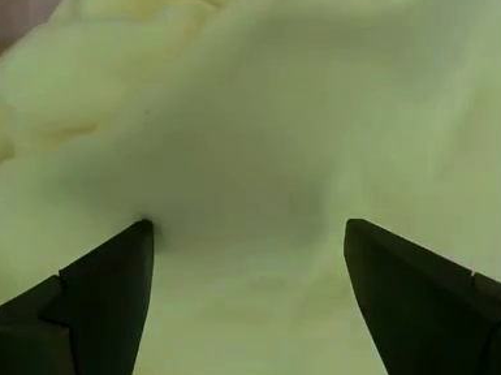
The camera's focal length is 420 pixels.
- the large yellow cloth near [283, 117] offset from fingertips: 0.5 inches right, 0.9 inches up and 1.2 inches forward
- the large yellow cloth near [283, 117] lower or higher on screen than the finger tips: higher
